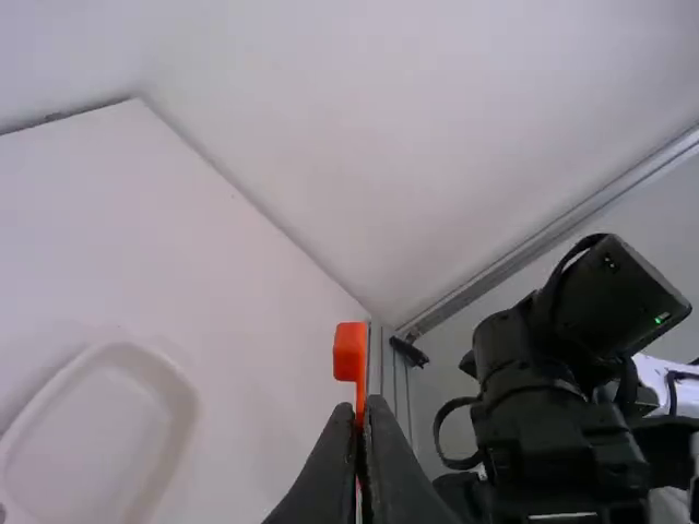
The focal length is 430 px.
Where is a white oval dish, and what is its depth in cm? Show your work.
Pixel: (99, 419)
Edge pixels: (28, 404), (170, 477)
Size in the image = sqrt((170 - 28)**2 + (477 - 404)**2) = 160 px
True size ~ 14.9 cm
Depth = focal length * true size / size in the image = 430 * 14.9 / 160 = 40.0 cm
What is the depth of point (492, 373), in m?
0.253
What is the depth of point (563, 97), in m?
0.814
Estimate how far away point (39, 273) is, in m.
0.468
